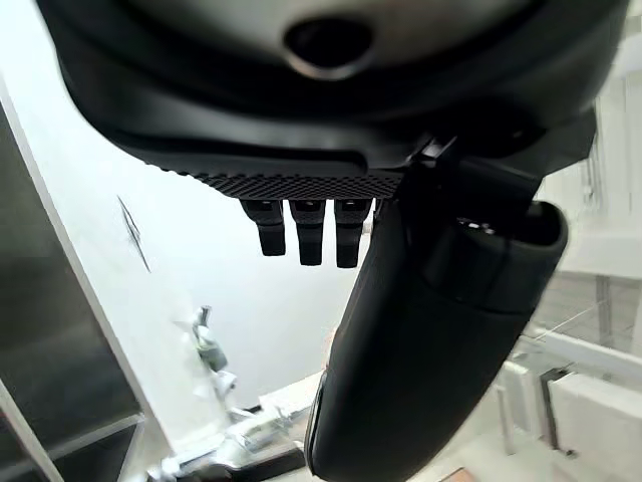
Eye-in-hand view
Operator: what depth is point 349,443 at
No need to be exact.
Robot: 8 centimeters.
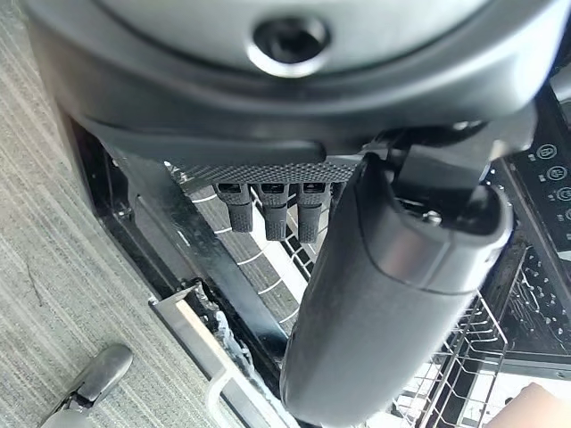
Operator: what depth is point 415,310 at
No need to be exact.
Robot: 7 centimeters.
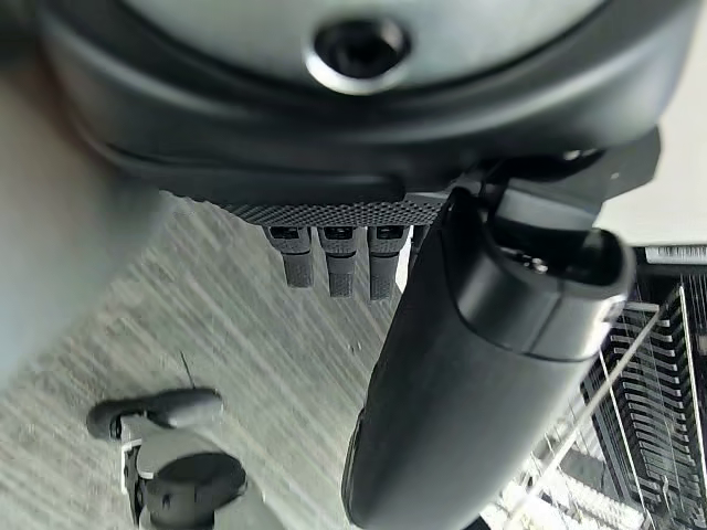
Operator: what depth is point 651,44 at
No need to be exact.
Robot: 4 centimeters.
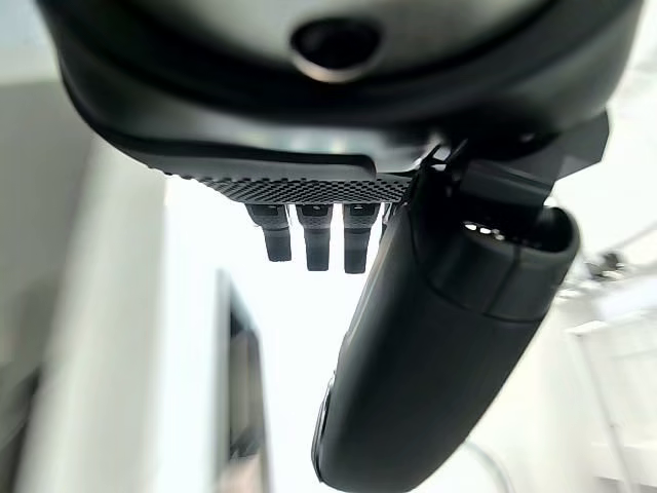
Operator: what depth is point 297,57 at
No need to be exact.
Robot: 4 centimeters.
